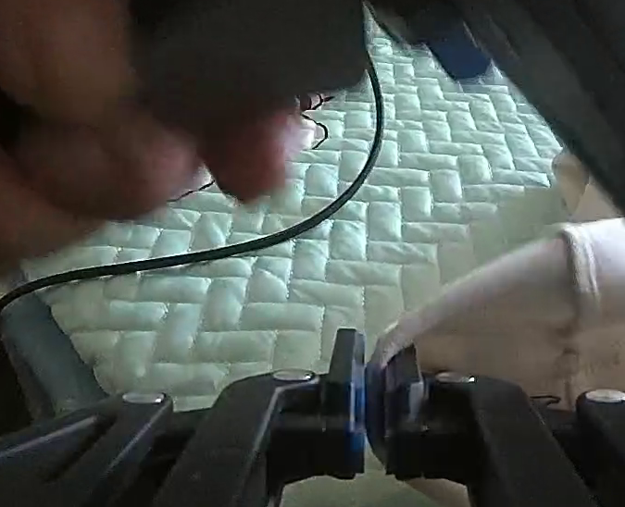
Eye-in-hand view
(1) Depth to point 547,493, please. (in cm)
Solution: 6.7 centimetres, roughly.
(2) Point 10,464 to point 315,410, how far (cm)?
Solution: Best guess: 4.6 centimetres.
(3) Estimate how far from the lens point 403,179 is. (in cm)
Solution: Depth: 34.0 centimetres.
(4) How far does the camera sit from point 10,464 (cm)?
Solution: About 7.2 centimetres.
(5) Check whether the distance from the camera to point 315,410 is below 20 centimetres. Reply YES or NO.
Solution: YES.
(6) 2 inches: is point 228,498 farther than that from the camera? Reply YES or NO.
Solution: YES.
